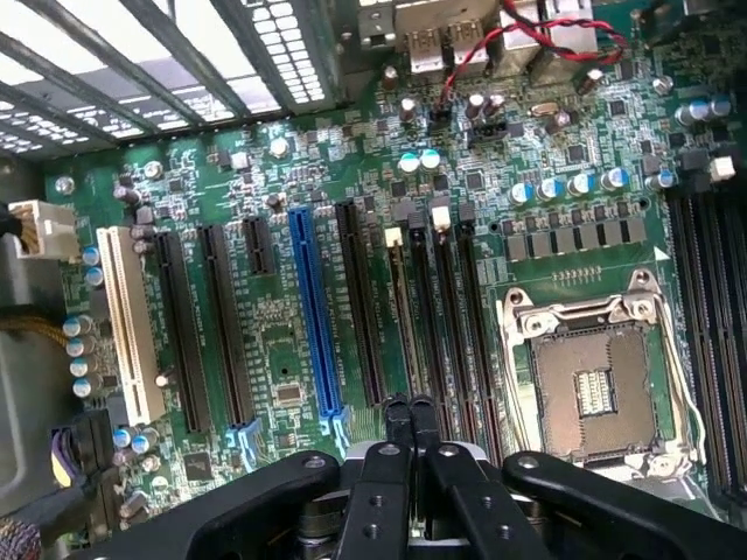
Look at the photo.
From this photo, how wide is the bare CPU socket at (590,391) (centimeters)? Return JSON.
=> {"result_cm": 5}
Tell me the distance from the camera to the thin strip at (399,321). I need it in centimeters. Return JSON.
=> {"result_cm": 20}
Using depth, how far is the thin strip at (399,321) from the bare CPU socket at (590,391) (centimeters)? Return JSON.
=> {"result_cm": 9}
